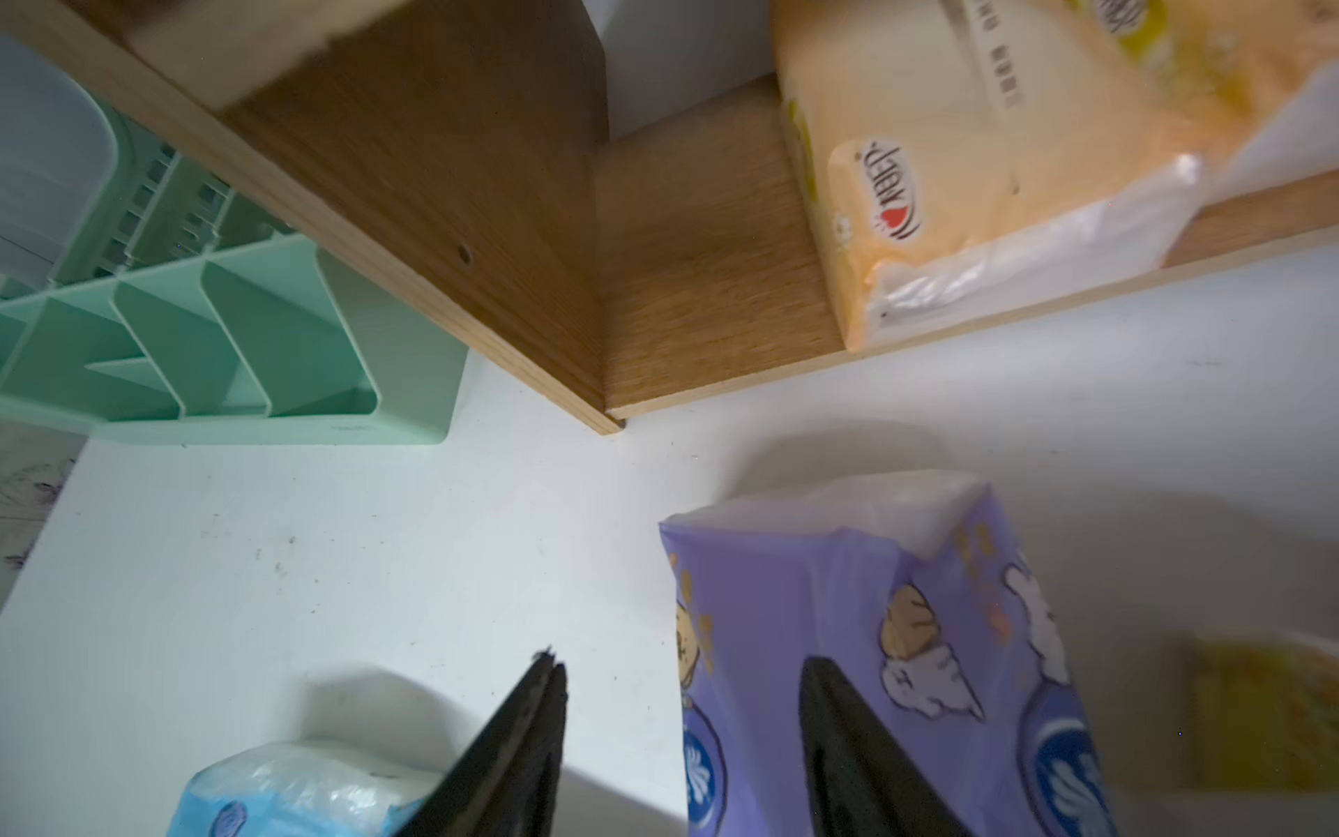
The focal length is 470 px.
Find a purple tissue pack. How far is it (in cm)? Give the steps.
Pixel: (881, 591)
Opposite edges: (680, 685), (1063, 649)
Span in the image = √((1063 − 680)² + (685 − 649)²) = 385 px
Real span ≈ 9.7 cm
Depth = focal length × real span ÷ span in the image = 470 × 9.7 ÷ 385 = 11.8 cm
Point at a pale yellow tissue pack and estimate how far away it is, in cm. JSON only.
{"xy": [1001, 164], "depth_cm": 12.4}
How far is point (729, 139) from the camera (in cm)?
23.4
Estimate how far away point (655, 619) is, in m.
0.187
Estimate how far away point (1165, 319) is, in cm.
16.2
